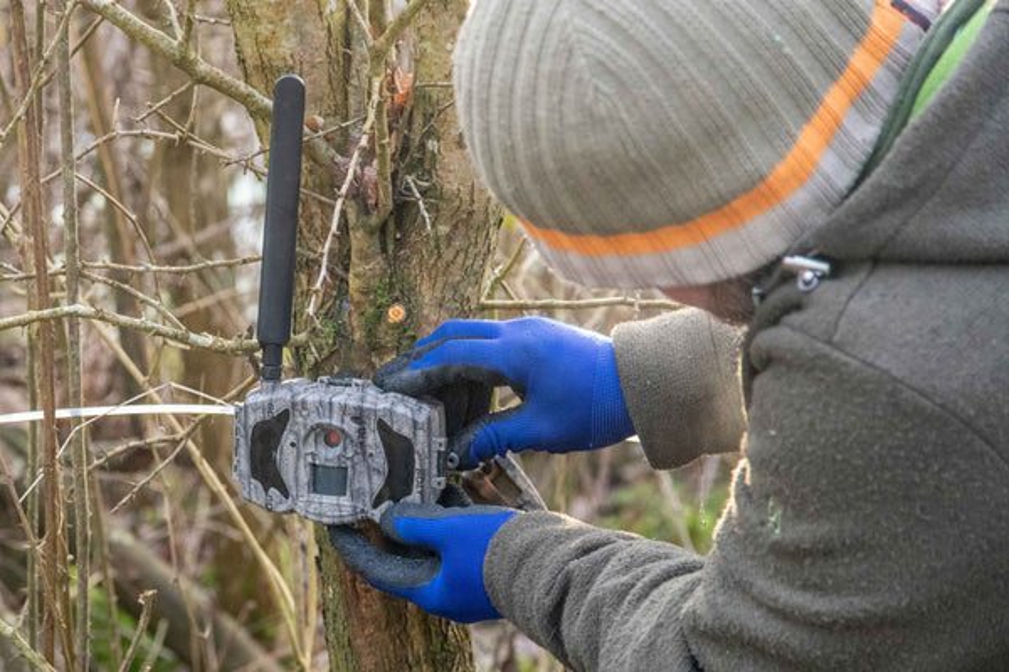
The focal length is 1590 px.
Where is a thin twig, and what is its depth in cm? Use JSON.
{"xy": [229, 506], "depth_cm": 134.3}
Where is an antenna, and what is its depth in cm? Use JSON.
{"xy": [279, 222], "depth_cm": 104.7}
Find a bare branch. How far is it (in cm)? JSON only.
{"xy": [345, 192], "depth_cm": 105.9}
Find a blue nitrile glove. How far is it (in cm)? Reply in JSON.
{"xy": [533, 372], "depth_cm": 116.4}
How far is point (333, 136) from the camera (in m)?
1.107
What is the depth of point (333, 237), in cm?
111.6
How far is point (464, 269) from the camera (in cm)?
114.7
